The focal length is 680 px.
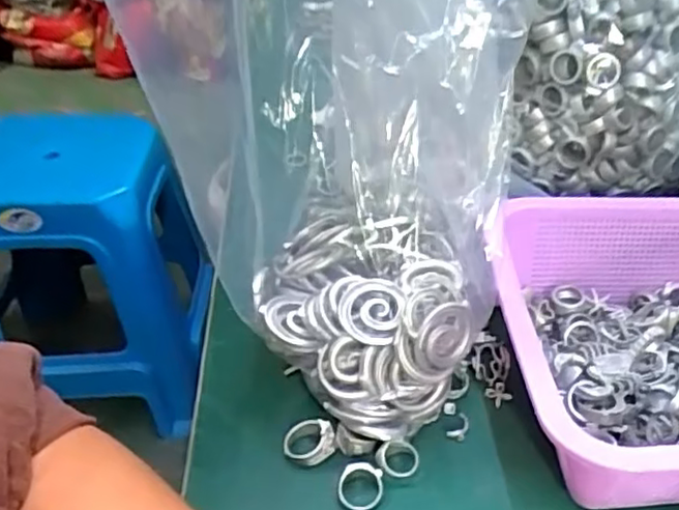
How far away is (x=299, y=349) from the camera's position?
382mm

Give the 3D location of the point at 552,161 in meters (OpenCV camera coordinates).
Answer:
(0.177, -0.077, 0.548)

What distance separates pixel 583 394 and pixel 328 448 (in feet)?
0.476

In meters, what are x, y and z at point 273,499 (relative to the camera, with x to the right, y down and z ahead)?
(-0.033, 0.129, 0.358)

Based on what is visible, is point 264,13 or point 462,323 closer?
point 462,323

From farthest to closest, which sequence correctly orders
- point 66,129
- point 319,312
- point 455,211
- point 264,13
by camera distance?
1. point 264,13
2. point 66,129
3. point 455,211
4. point 319,312

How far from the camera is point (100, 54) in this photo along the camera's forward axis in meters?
2.342

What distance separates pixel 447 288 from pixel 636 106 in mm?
257

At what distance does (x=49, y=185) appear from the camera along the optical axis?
1.473 m

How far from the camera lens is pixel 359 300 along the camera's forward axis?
1.237 ft

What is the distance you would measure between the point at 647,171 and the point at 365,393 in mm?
330

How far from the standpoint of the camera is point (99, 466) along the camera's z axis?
30.1 cm

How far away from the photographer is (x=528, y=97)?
1.788 ft

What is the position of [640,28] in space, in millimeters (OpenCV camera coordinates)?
(231, -173, 504)

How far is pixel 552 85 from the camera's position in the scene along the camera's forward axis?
0.525m

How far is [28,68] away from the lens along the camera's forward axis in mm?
2447

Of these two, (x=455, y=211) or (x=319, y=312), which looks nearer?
(x=319, y=312)

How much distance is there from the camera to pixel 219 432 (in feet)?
1.293

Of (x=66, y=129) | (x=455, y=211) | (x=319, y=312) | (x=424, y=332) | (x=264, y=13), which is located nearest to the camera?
(x=424, y=332)

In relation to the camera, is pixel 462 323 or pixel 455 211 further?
pixel 455 211

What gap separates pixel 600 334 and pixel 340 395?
172 mm

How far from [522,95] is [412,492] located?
0.341 meters

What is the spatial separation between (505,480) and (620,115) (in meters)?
0.307
